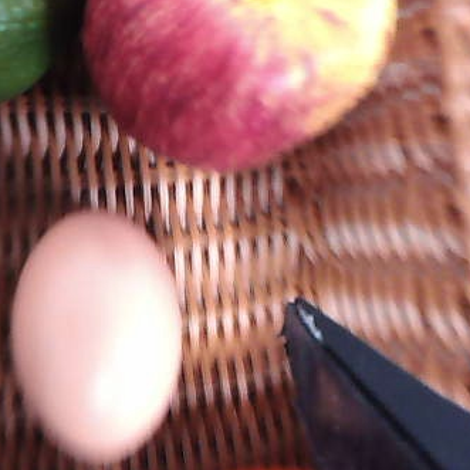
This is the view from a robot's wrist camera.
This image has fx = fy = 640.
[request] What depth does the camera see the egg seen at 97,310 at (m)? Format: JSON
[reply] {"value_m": 0.154}
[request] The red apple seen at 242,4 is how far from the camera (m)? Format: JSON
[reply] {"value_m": 0.131}
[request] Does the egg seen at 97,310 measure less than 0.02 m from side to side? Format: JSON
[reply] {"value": false}
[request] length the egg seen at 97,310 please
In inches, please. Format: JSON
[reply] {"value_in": 2.4}
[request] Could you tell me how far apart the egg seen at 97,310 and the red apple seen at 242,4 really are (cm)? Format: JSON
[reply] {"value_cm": 7.8}
